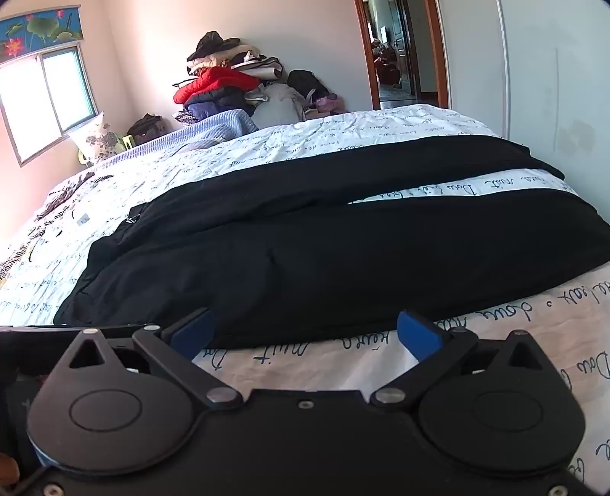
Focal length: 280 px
[request] How far away from the viewer does pixel (x=457, y=458) sit (centimetres)? Return JSON.
[reply] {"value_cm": 3.3}
[request] How far away from the viewer does pixel (x=239, y=148) sit (centimetres)? Return JSON.
[reply] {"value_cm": 68.6}
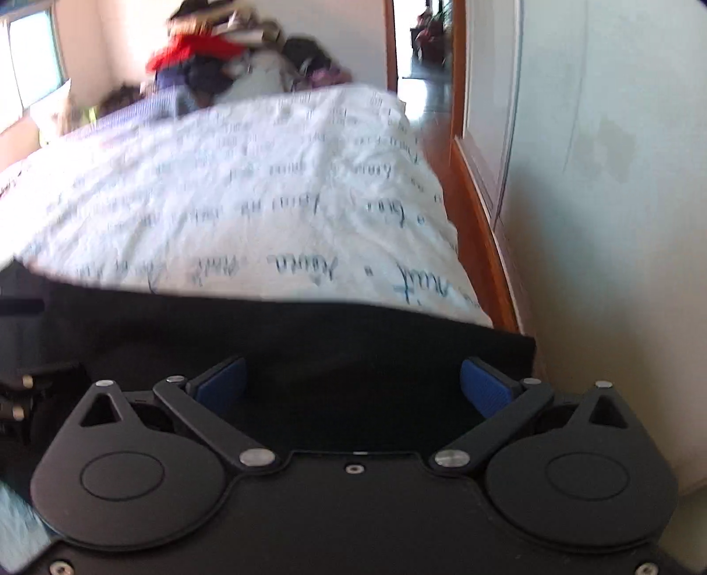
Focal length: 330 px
[request] How far away from the viewer does pixel (x=118, y=363) sit (centimetres)? Return JSON.
[reply] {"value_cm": 13.6}
[request] How far away from the viewer does pixel (x=321, y=139) sit (centimetres)? Return JSON.
[reply] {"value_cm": 31.8}
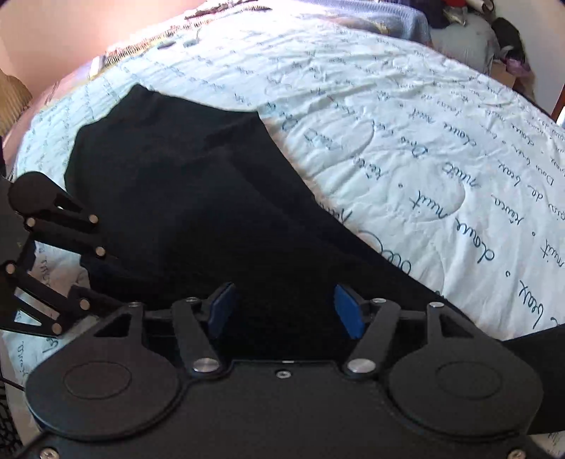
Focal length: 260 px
[request] How far away from the viewer does pixel (x=438, y=292) sit (centimetres)? Return JSON.
[reply] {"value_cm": 14.9}
[request] How far away from the viewer does pixel (x=397, y=178) sit (centimetres)? Return JSON.
[reply] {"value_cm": 21.1}
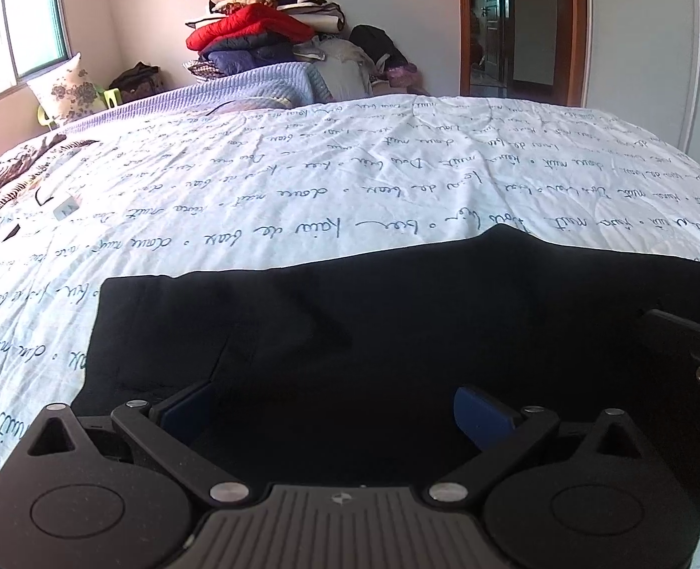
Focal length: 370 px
[request] How far away from the viewer does pixel (x=260, y=4) sit (centimetres)? Return JSON.
[reply] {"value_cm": 150.3}
[request] How far away from the viewer does pixel (x=637, y=312) sit (centimetres)? Return JSON.
[reply] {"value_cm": 18.9}
